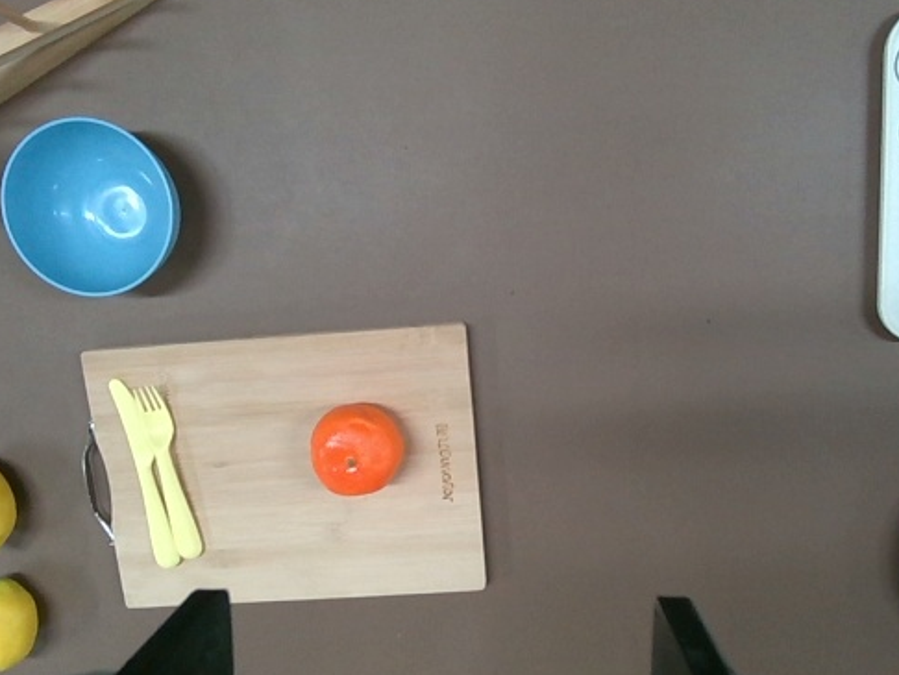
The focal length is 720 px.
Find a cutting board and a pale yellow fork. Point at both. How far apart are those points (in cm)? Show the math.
Cutting board: pixel (283, 540), depth ≈ 63.5 cm
Pale yellow fork: pixel (160, 422), depth ≈ 61.2 cm
Difference across the image ≈ 14.6 cm
Depth difference = 63.5 - 61.2 = 2.3 cm
Total distance = sqrt(difference across the image^2 + depth difference^2) = sqrt(14.6^2 + 2.3^2) = 14.8 cm
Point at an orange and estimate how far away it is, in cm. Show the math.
Location: (357, 441)
Edges: (311, 449), (404, 449)
Size in pixels = 404 - 311 = 93 px
True size ≈ 7.2 cm
Depth = focal length * true size / size in pixels = 720 * 7.2 / 93 = 55.7 cm
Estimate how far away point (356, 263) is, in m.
0.60
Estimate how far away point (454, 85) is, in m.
0.58
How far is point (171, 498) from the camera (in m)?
0.62
